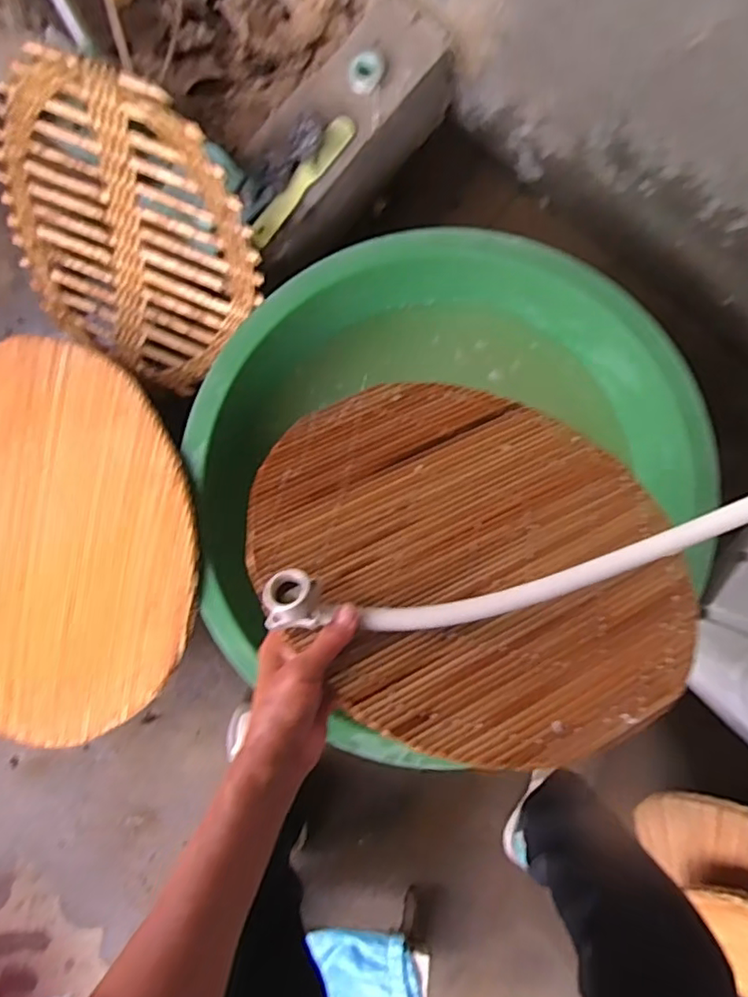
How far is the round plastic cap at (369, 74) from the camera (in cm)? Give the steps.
Endpoints: (366, 50), (366, 95)
Physical span ≈ 6.2 cm
Apparent span = 95 - 50 = 45 px
Focal length ≈ 610 px
Distance from the camera = focal length * physical span / apparent span = 610 * 6.2 / 45 = 84.0 cm
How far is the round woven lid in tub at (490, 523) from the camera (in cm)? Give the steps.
Endpoints: (250, 577), (690, 577)
Physical span ≈ 39.6 cm
Apparent span = 690 - 250 = 440 px
Distance from the camera = focal length * physical span / apparent span = 610 * 39.6 / 440 = 54.9 cm
